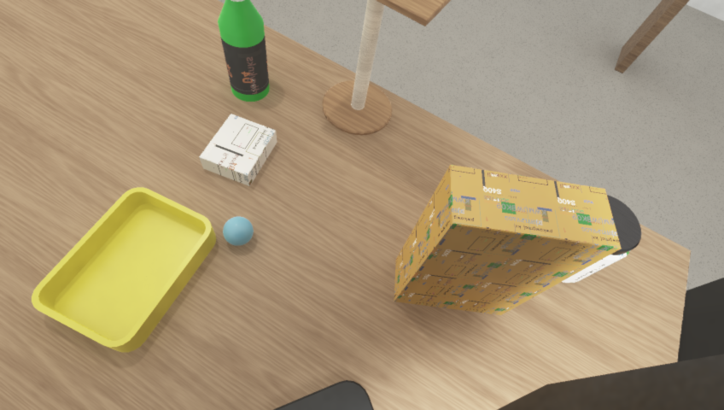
Query: Distance from camera to the tray at <126, 270>: does it exceed 800 mm?
Result: No.
Query: By what amount is the ball at <238, 231> deeper than the box at <501, 240>? Reply in plain English.
Result: My estimate is 153 mm.
Query: the spot at <669, 196> further from lens than the spot at <462, 395>
Result: Yes.
Query: What is the distance between the camera and the spot at <435, 90>? Reply in plain English.
Result: Maybe 1774 mm.
Query: Determine the distance from the box at <501, 240> to the tray at <126, 270>. Reply in plain English.
Result: Somewhere around 421 mm.
Query: Estimate how far from the lens the spot at <115, 216> is. Reply in plain English.
Result: The camera is 473 mm from the spot at <115, 216>.
Query: The spot at <668, 125> and the spot at <569, 243>: which is further from the camera? Reply in plain English.
Result: I'd go with the spot at <668, 125>.
Query: distance the spot at <669, 196> and the ball at <238, 231>
Reply in plain English.
Result: Best guess: 1875 mm.
